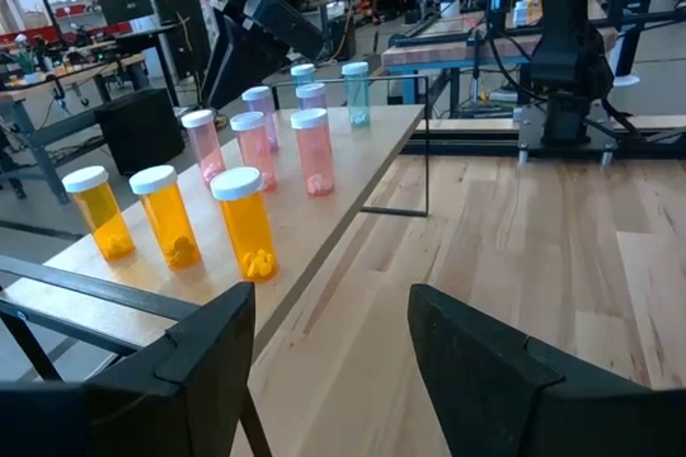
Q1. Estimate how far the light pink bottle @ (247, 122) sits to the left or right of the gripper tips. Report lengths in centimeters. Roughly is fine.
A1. left by 6

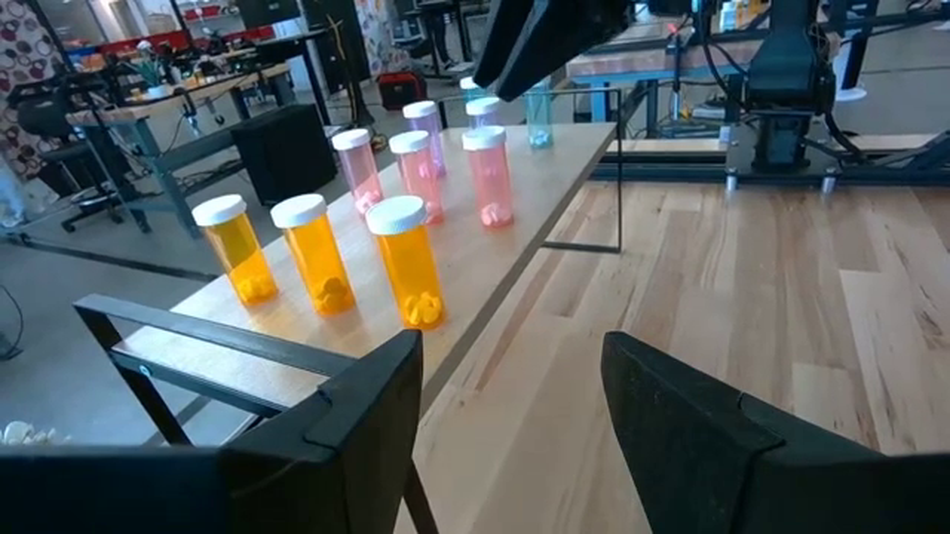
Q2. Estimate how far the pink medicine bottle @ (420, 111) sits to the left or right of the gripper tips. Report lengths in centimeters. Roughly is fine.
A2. left by 6

